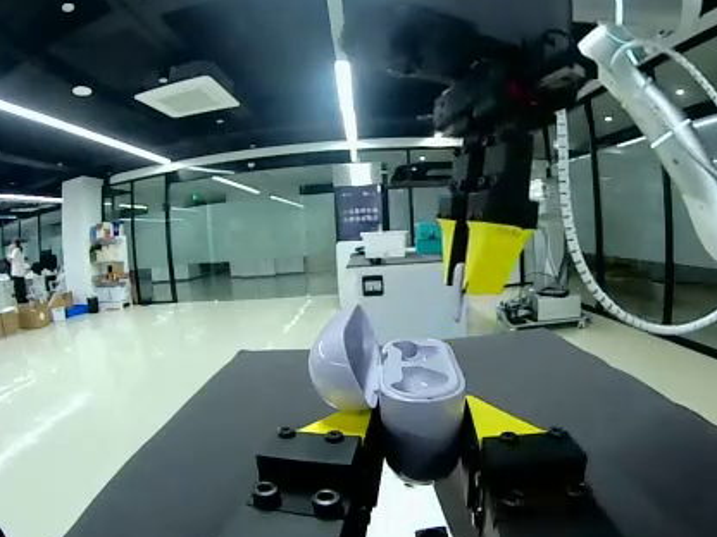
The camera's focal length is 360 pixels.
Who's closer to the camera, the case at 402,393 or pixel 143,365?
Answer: The case at 402,393.
